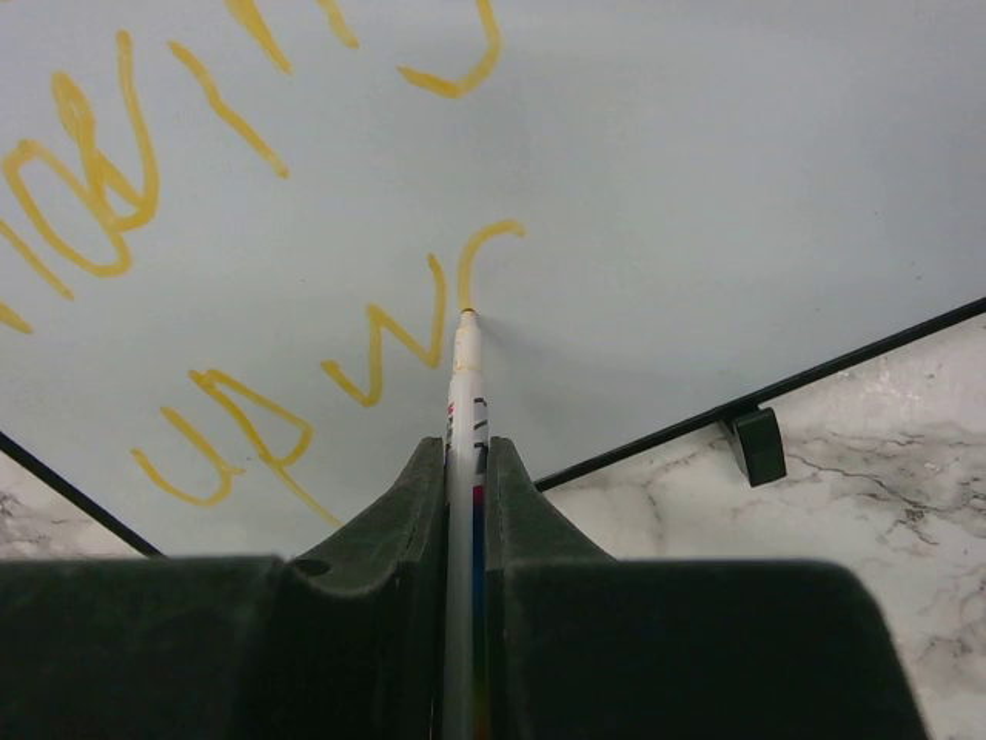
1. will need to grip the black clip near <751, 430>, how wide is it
~1.5cm
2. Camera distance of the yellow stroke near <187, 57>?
~14.0cm
